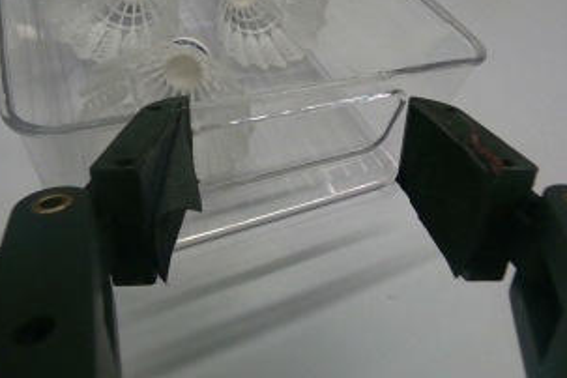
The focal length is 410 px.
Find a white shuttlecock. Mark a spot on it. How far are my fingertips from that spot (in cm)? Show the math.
Where the fingertips would meet: at (297, 136), depth: about 10.8 cm
White shuttlecock: at (274, 0), depth: about 24.5 cm
Ahead = object depth - fingertip depth = 24.5 - 10.8 = 13.7 cm
Right of the fingertips: about -0.8 cm
Down from the fingertips: about -8.8 cm
Straight-line distance = sqrt(ahead^2 + right^2 + down^2) = sqrt(13.7^2 + (-0.8)^2 + (-8.8)^2) = 16.3 cm
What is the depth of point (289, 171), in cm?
19.6
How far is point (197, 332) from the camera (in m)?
0.140
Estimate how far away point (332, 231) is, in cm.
17.8
